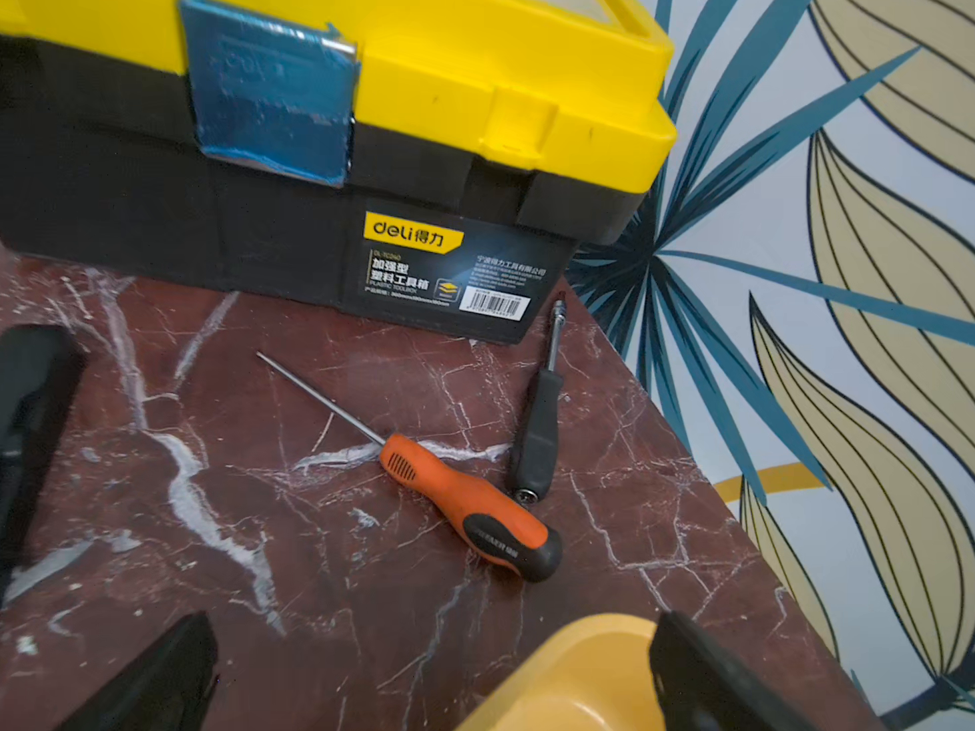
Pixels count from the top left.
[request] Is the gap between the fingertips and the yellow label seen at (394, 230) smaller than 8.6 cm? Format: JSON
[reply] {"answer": false}
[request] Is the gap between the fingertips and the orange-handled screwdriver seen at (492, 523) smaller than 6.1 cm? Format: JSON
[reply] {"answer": false}
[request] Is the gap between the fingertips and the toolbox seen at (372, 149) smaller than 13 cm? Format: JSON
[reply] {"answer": false}
